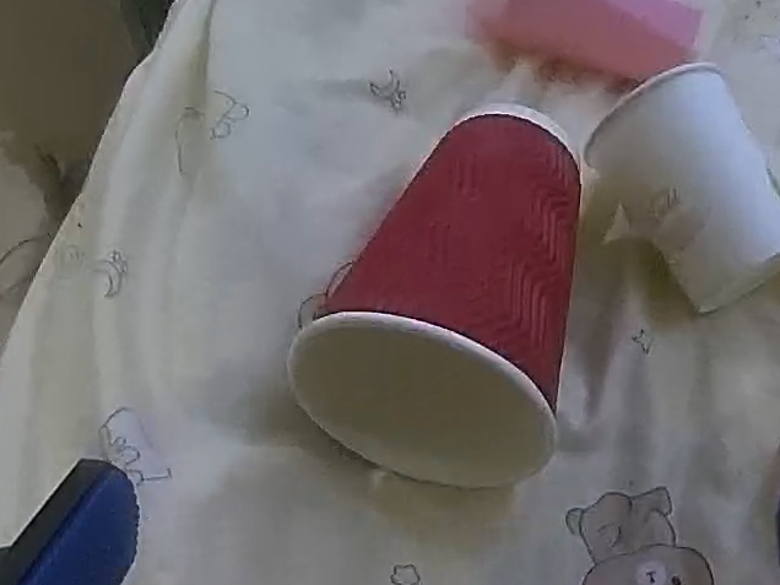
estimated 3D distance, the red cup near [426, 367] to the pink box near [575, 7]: 0.227 metres.
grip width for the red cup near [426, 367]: 0.074 metres.
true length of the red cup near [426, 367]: 0.128 metres.
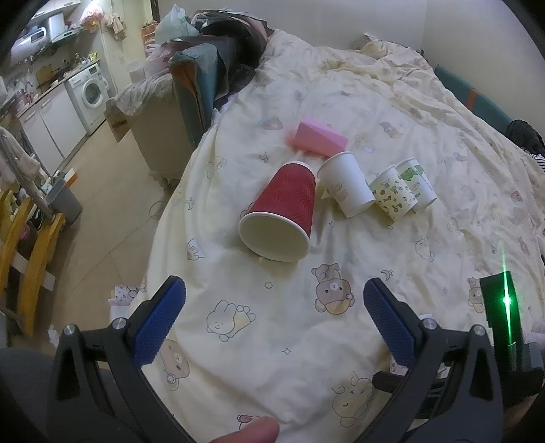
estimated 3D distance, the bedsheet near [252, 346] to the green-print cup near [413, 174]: 0.349 metres.
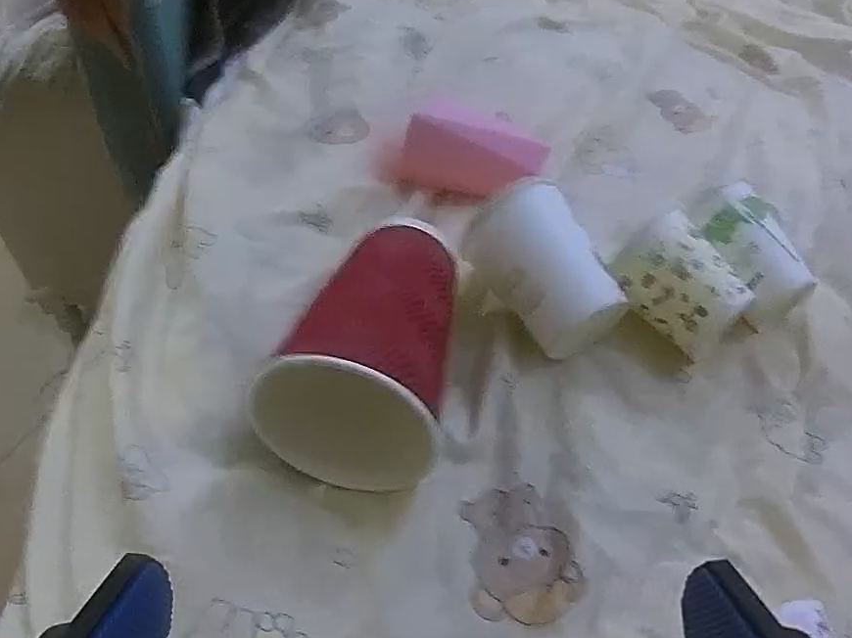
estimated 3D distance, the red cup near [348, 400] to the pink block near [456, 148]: 0.226 metres.
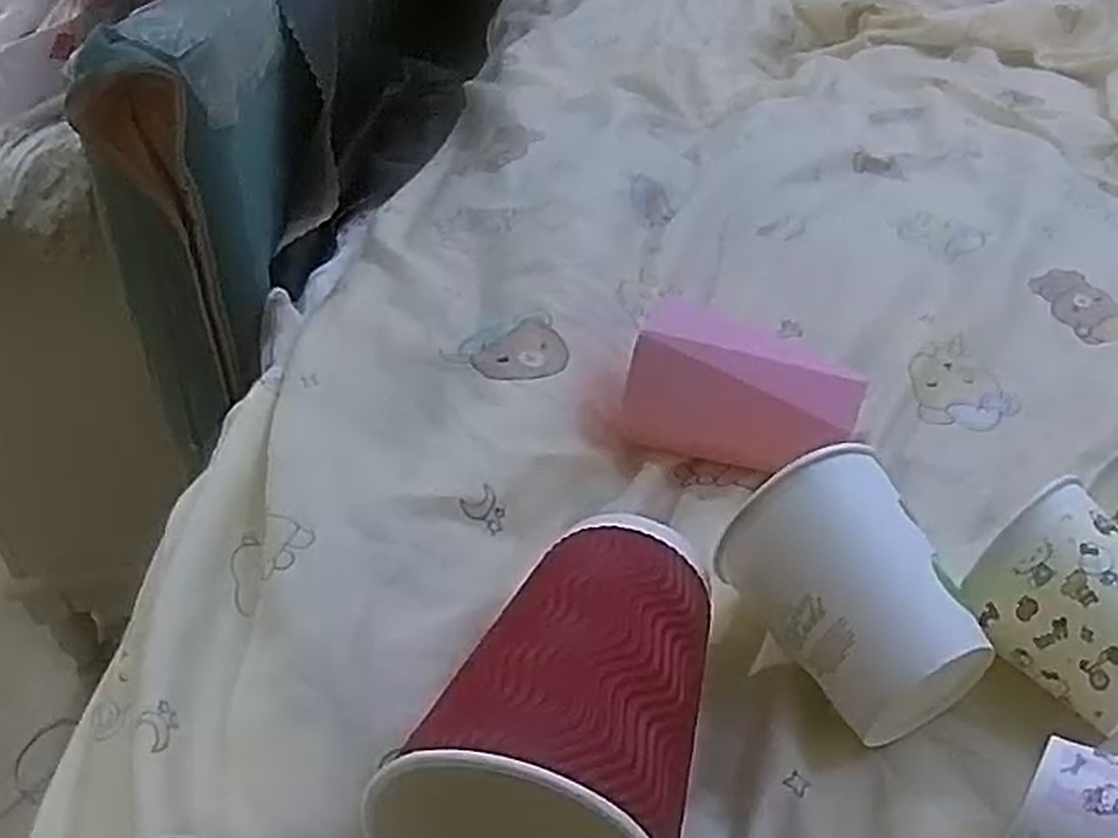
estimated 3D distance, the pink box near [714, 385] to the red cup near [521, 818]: 0.228 metres.
